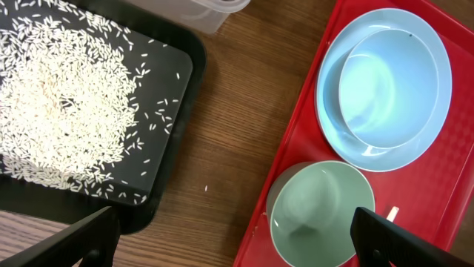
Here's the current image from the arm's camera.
the blue bowl located at (389, 89) lateral offset from jaws = 18 cm to the right
the black tray located at (178, 111) lateral offset from jaws = 6 cm to the left
the red tray located at (444, 194) lateral offset from jaws = 30 cm to the right
the green bowl located at (322, 216) lateral offset from jaws = 11 cm to the right
the green bowl located at (322, 216) forward distance from tips along the approach axis = 15 cm
